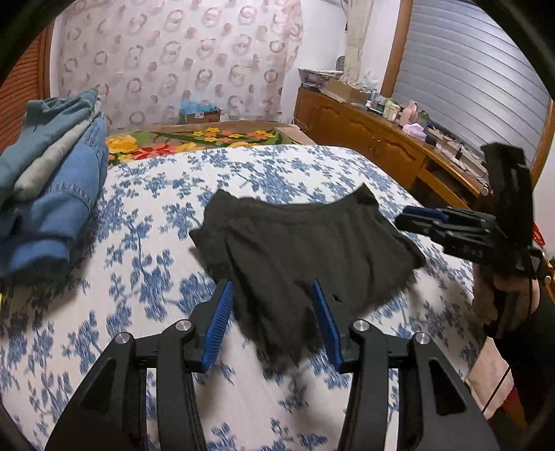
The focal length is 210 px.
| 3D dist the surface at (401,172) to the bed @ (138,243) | 1419 millimetres. |
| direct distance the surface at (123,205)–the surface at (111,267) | 90 millimetres. |
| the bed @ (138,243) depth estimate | 179 millimetres. |
